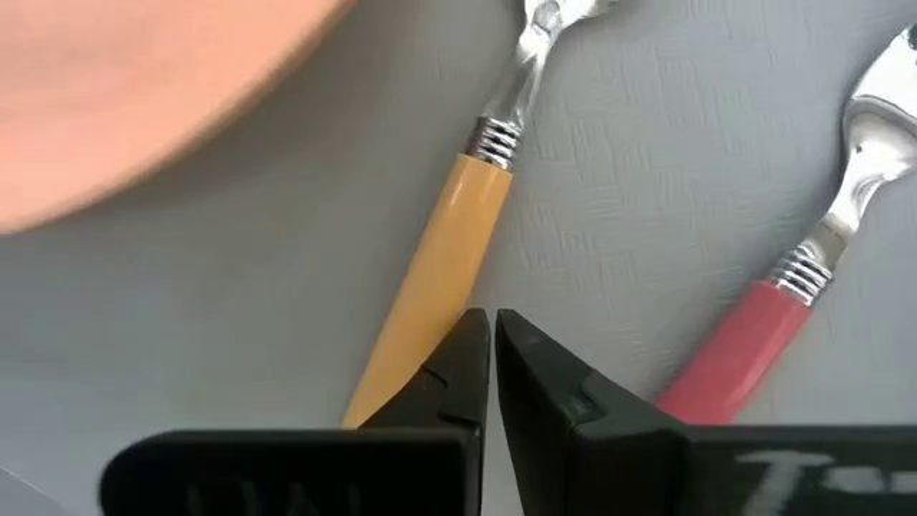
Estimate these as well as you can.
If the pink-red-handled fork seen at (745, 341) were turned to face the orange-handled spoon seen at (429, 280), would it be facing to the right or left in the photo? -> left
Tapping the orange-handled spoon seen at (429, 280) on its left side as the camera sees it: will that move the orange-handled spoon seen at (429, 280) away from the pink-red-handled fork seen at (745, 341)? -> no
